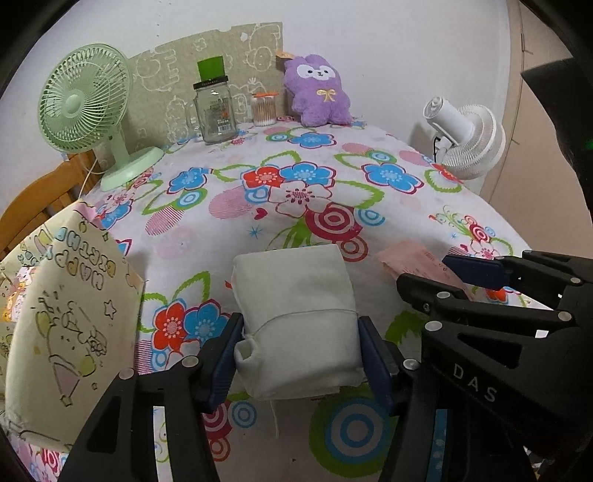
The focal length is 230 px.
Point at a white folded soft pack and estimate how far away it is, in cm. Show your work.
Position in the image: (297, 319)
Endpoints: (243, 328), (357, 316)
Span in the image = sqrt((357 - 243)^2 + (328 - 316)^2) = 115 px
Physical span: about 5.5 cm
Distance = focal length * physical span / span in the image = 230 * 5.5 / 115 = 11.0 cm
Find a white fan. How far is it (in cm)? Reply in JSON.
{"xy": [467, 137], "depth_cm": 47.5}
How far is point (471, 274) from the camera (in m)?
0.121
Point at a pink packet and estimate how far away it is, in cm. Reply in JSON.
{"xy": [415, 263], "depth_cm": 14.4}
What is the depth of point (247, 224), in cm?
21.3
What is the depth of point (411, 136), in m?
0.664
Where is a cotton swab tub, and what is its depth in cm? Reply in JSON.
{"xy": [264, 109], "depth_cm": 43.1}
